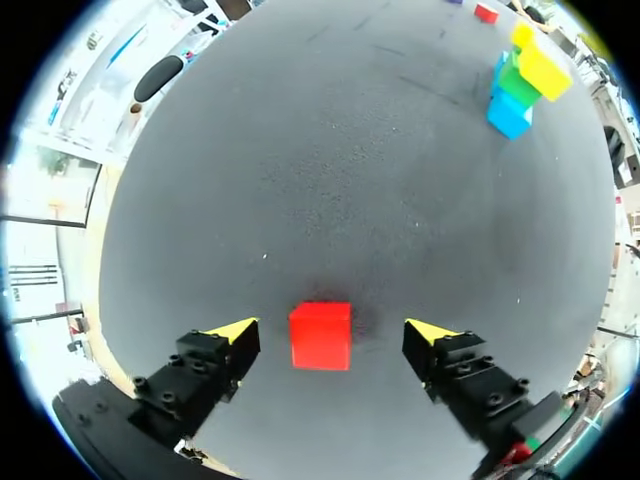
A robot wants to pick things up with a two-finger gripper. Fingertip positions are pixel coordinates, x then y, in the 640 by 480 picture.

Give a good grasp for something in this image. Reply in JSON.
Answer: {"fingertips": [[284, 325], [369, 328]]}

